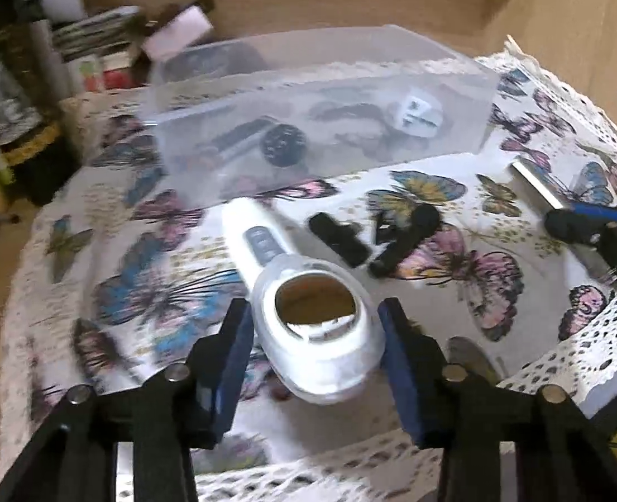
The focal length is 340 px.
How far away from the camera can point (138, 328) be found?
166 mm

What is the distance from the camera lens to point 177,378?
0.078 meters

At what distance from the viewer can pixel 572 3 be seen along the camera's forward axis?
0.809 ft

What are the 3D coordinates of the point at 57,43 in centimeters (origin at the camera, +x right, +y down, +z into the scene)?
(-23.2, -18.1, 20.6)

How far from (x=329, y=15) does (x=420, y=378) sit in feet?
1.488

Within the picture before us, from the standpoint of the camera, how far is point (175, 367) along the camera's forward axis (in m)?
0.082

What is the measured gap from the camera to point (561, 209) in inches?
6.49

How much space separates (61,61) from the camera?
21.8 centimetres

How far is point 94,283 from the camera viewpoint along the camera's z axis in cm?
18.1

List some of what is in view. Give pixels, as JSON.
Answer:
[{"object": "clear bin", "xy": [316, 122]}]

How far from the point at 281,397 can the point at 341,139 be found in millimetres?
163

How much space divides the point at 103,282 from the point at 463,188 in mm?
256

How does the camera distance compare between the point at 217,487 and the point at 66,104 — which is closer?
the point at 217,487

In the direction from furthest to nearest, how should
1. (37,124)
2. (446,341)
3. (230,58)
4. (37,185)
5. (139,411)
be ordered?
(230,58)
(37,185)
(37,124)
(446,341)
(139,411)

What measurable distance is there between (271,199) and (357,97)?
0.088 meters

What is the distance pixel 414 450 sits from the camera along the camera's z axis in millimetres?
123

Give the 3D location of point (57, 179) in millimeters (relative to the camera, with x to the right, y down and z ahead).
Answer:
(-228, -59, 245)

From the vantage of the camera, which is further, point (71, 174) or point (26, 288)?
point (71, 174)
